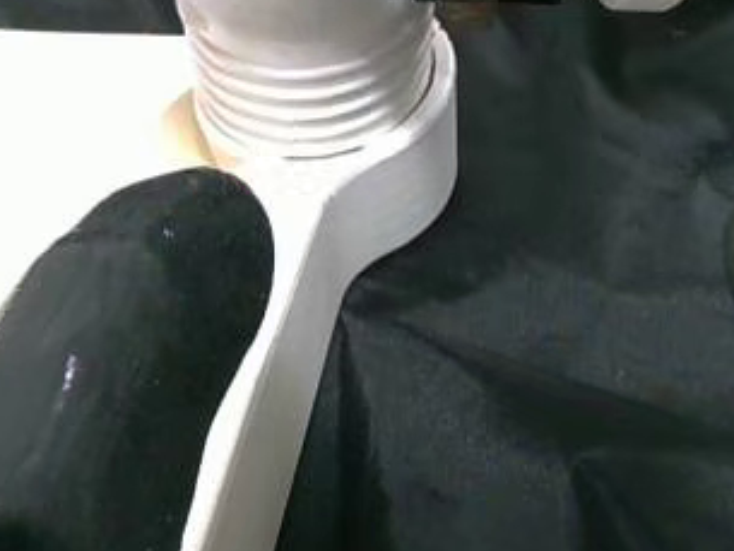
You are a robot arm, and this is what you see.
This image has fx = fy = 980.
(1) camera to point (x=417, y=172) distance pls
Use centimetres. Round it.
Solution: The camera sees point (x=417, y=172) at a depth of 22 centimetres.
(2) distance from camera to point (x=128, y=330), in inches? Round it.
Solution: The distance from the camera to point (x=128, y=330) is 3 inches.
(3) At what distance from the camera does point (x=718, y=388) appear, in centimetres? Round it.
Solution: Point (x=718, y=388) appears at a camera distance of 22 centimetres.
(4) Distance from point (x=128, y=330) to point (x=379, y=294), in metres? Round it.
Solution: Between point (x=379, y=294) and point (x=128, y=330), the distance is 0.18 metres.
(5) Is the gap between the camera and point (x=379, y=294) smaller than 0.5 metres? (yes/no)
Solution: yes
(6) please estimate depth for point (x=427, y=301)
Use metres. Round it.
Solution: Point (x=427, y=301) appears at a camera distance of 0.24 metres.
